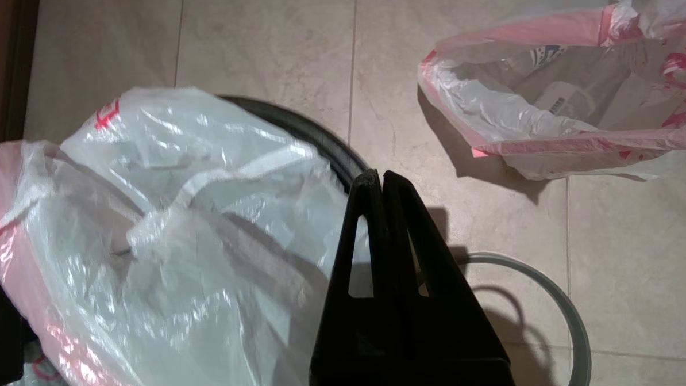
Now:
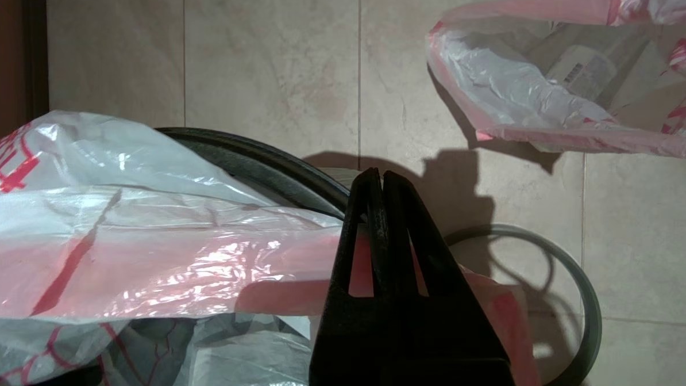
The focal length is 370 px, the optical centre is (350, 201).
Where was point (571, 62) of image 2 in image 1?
[554, 96]
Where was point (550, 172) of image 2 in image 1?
[535, 202]
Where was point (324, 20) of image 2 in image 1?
[319, 49]
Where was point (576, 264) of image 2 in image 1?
[563, 293]
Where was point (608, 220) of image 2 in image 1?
[592, 250]
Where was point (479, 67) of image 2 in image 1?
[469, 95]
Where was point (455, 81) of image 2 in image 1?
[447, 107]
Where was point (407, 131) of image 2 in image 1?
[396, 157]
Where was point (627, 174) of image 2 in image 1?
[608, 205]
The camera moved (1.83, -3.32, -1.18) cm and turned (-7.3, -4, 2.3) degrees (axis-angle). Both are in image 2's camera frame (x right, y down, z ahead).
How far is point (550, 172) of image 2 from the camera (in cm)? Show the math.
Match in image 1: (535, 202)
Lens distortion: small
Corrected for the turn = (535, 202) rotated by (7.3, 4, -2.3) degrees = (569, 145)
Parallax in y = 145 - 172 = -27 px
Pixels from centre = 145 - 201 = -56 px
Depth = (focal length · move down - pixels from centre · move ahead) / parallax = (370 · (-3.32) - (-56) · (-1.18)) / (-27) = (-1228.4 - 66.08) / (-27) = -1294.48 / (-27) = 47.9 cm
